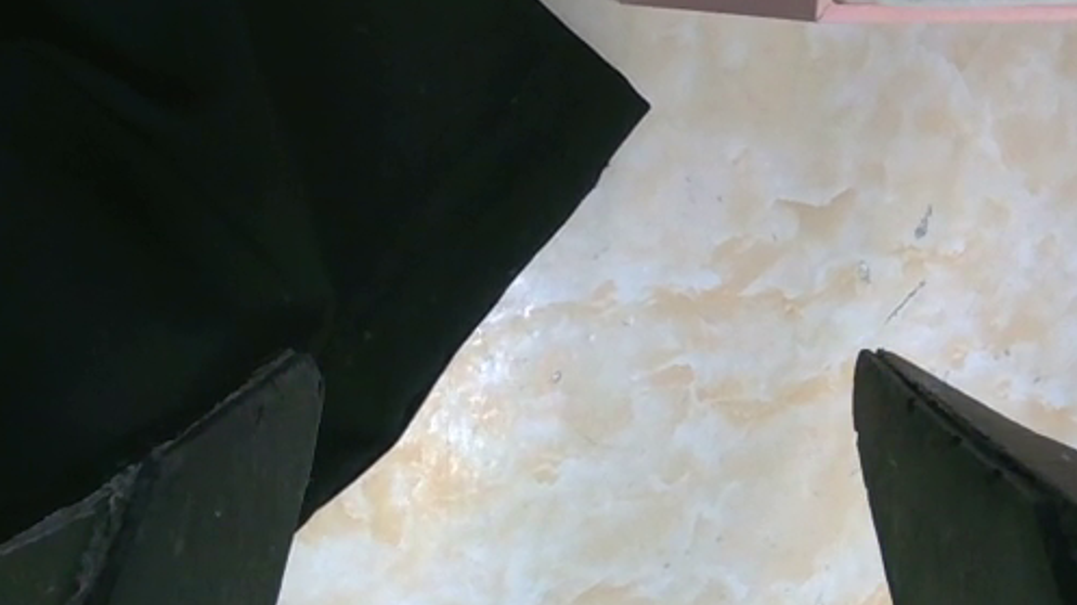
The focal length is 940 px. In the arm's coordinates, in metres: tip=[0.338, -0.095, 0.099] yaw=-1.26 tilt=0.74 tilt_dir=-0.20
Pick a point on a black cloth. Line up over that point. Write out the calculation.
Black cloth: at (40, 98)
Going straight down, the gripper lands at: (448, 263)
Error right in the picture ≈ -0.075 m
Error up in the picture ≈ 0.042 m
Picture right, in the arm's axes = (cos(yaw), sin(yaw)) = (cos(-1.26), sin(-1.26)) = (0.306, -0.952)
Picture up, in the arm's axes = (-sin(yaw), cos(yaw)) = (0.952, 0.306)
Move = error right × picture right + error up × picture up = -0.075 × (0.306, -0.952) + 0.042 × (0.952, 0.306) = (0.017, 0.084) m
Goal = tip + move = (0.338, -0.095) + (0.017, 0.084) = (0.355, -0.011) m
Length of the move = √(0.017² + 0.084²) = 0.086 m
Already lined up (within 0.02 m)? 0.086 ≥ 0.02, so no
